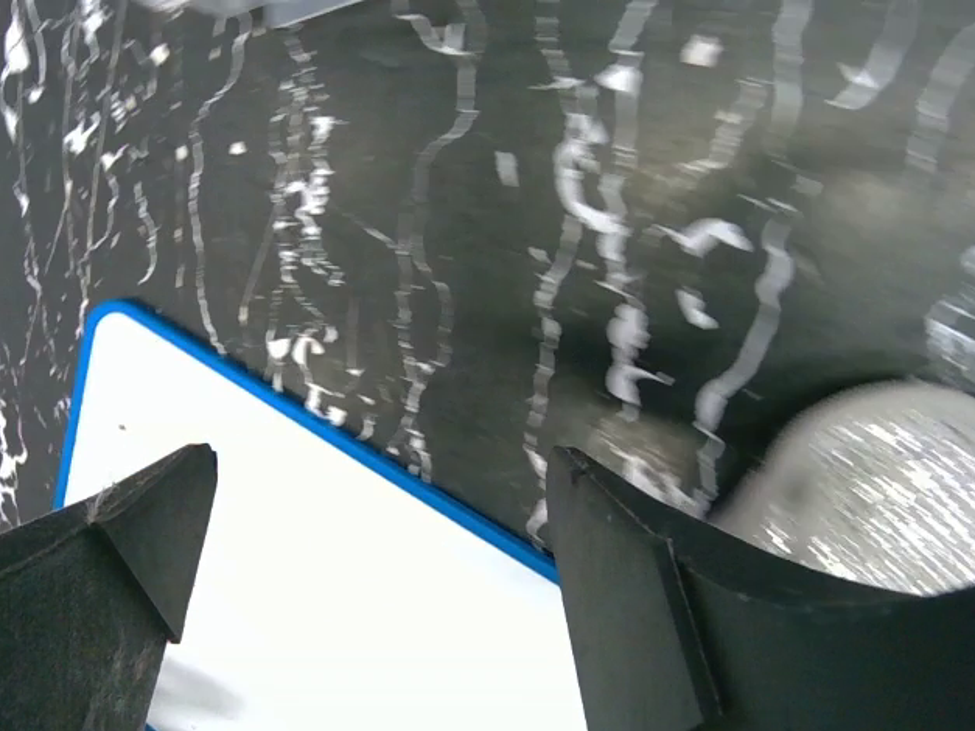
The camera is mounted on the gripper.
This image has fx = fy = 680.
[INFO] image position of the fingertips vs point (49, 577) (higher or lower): higher
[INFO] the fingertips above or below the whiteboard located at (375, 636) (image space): above
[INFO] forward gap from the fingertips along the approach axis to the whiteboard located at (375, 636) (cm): 1.1
